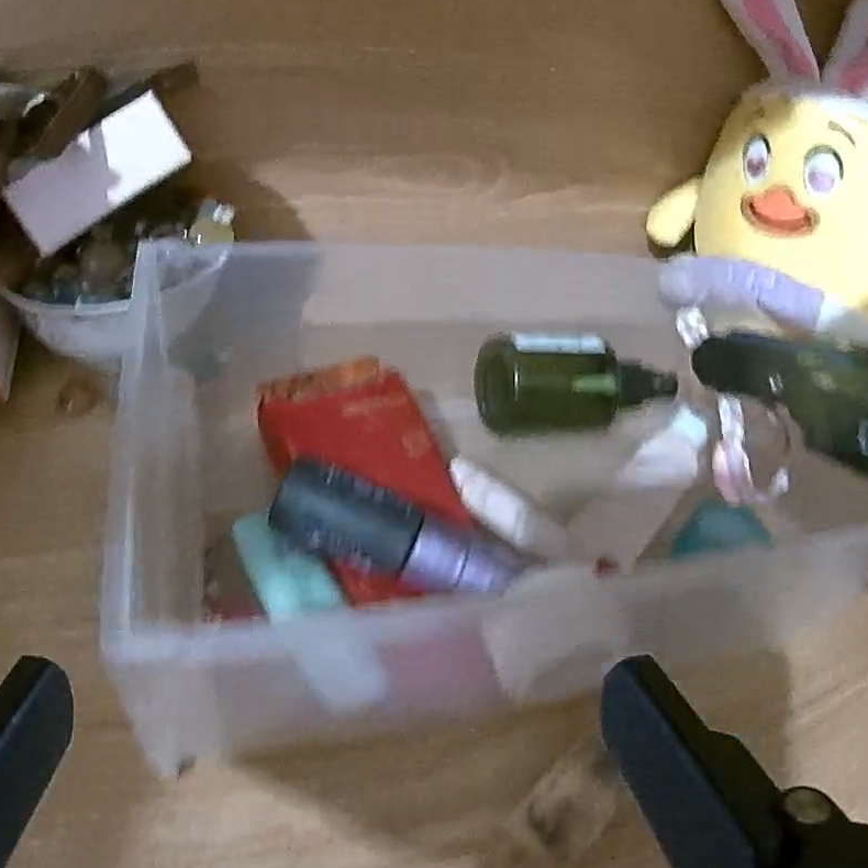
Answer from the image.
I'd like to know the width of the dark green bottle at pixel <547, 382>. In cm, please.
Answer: 4.1
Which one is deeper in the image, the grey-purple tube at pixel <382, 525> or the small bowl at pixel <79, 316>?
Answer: small bowl
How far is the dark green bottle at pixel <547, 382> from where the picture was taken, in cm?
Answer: 25.4
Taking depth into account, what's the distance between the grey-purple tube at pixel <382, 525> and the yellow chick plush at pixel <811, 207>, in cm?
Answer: 28.8
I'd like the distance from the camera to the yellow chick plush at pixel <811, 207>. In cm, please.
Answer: 26.7
